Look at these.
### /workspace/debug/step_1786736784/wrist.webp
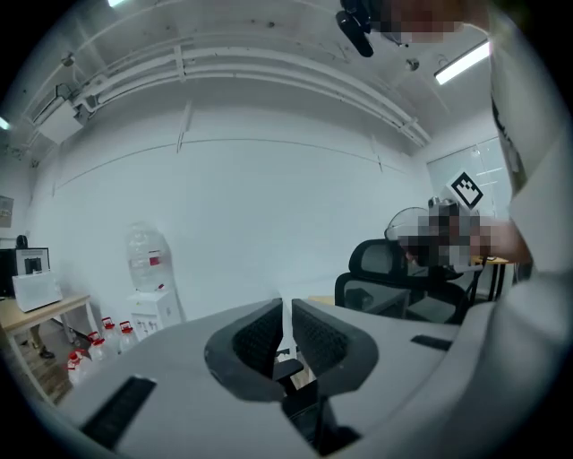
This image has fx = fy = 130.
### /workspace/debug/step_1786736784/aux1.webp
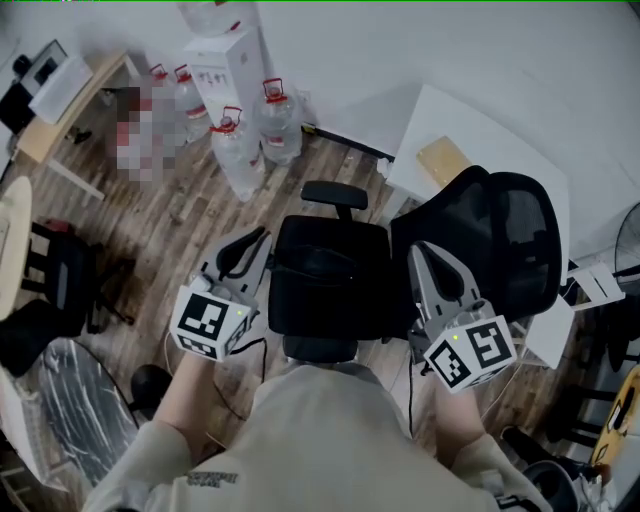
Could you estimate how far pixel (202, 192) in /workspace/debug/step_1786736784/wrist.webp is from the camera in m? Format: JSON {"value_m": 1.092}
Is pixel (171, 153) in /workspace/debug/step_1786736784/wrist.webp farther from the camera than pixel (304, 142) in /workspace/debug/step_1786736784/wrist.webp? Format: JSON {"value": false}
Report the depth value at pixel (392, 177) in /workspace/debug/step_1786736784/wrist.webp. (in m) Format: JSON {"value_m": 1.875}
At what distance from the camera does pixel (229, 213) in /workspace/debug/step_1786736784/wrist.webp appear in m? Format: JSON {"value_m": 1.148}
